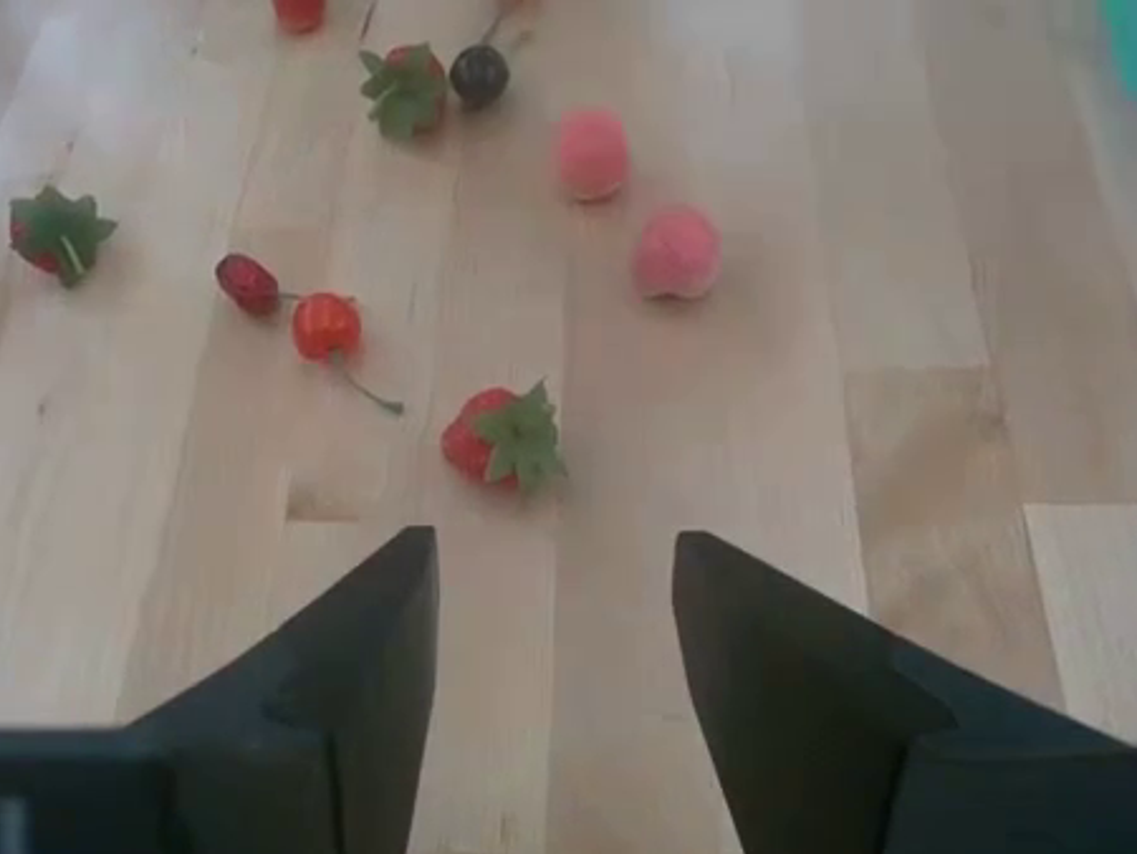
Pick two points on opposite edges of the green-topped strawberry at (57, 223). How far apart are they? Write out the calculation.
Physical size ≈ 3.1 cm
Edges: (33, 265), (72, 201)
Size in the image = √((72 - 33)² + (265 - 201)²) = 75 px
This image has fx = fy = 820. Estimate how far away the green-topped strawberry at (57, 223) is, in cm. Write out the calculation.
Depth = focal length · physical size / size in the image = 820 · 3.1 / 75 = 33.9 cm
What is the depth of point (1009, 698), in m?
0.065
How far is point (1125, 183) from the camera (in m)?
0.287
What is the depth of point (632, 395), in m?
0.283
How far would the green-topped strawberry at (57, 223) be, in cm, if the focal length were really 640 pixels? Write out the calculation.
Depth = focal length · physical size / size in the image = 640 · 3.1 / 75 = 26.5 cm
